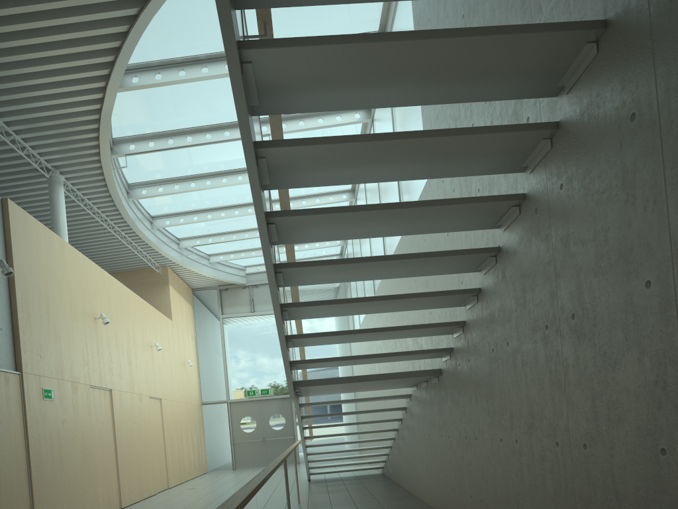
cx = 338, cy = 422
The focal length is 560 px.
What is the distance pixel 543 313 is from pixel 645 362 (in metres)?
0.99

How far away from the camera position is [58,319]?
25.3 ft

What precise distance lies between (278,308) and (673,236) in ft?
8.62

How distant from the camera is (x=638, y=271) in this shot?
2247 millimetres

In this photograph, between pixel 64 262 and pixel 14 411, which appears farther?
pixel 64 262

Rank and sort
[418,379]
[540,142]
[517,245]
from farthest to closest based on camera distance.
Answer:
[418,379] > [517,245] > [540,142]

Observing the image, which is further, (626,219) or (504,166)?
(504,166)

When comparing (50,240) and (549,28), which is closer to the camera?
(549,28)

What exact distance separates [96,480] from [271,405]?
30.1 ft

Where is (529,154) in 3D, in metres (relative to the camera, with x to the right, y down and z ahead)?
(1.03, -1.46, 3.06)

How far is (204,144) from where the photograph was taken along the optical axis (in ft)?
29.3

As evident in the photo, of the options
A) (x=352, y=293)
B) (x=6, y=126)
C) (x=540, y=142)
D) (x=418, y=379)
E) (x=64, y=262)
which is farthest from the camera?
(x=352, y=293)

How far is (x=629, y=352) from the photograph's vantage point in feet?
7.75

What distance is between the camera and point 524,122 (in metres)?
3.21

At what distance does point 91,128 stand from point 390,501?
647 cm

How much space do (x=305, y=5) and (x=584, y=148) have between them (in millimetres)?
1363

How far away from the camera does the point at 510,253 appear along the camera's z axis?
358 cm

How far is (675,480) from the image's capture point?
213cm

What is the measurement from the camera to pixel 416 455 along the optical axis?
7.57m

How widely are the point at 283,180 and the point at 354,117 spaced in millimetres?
6939

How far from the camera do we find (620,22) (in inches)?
87.5

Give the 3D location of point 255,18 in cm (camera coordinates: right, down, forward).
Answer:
(-99, -476, 662)

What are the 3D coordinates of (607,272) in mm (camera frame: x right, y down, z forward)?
(1181, -661, 2474)
